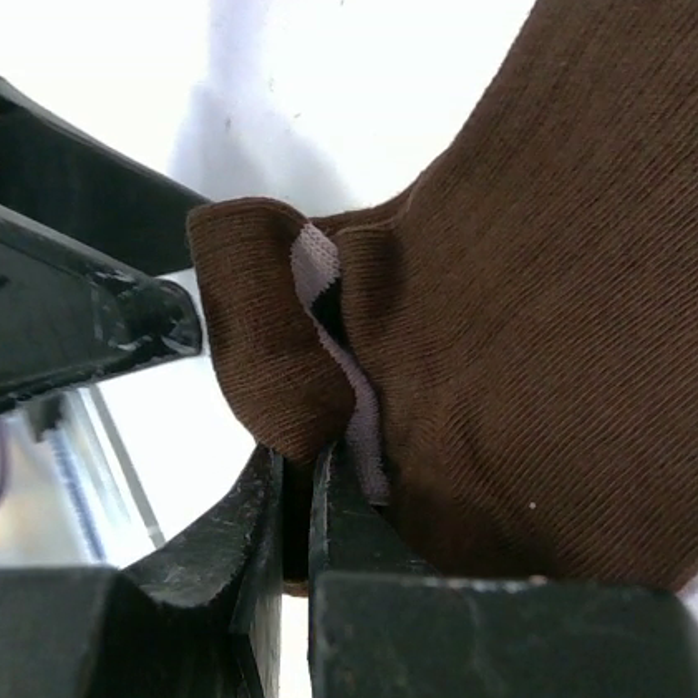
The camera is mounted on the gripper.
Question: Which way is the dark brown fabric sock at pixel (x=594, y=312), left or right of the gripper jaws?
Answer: Right

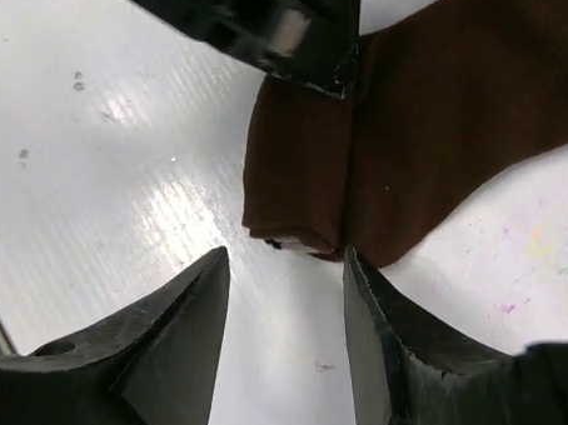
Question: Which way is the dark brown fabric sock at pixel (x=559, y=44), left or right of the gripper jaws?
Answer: Right

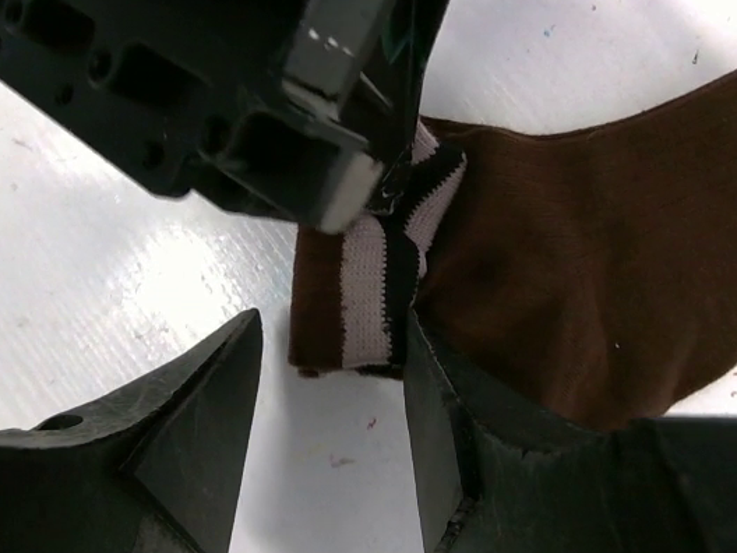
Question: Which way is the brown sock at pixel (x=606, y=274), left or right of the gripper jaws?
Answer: Right

